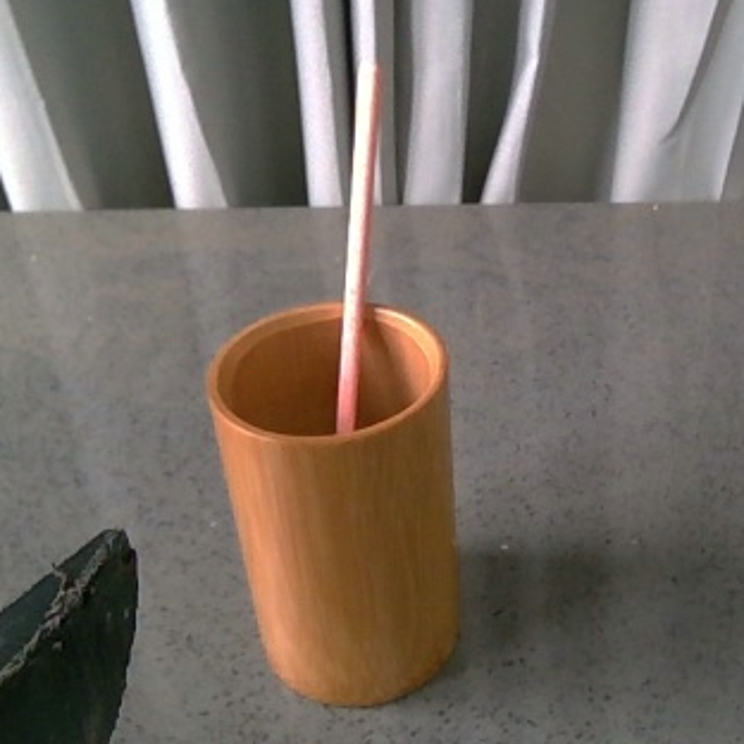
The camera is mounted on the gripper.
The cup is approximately 7.4 centimetres in width.
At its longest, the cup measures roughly 15.0 centimetres.
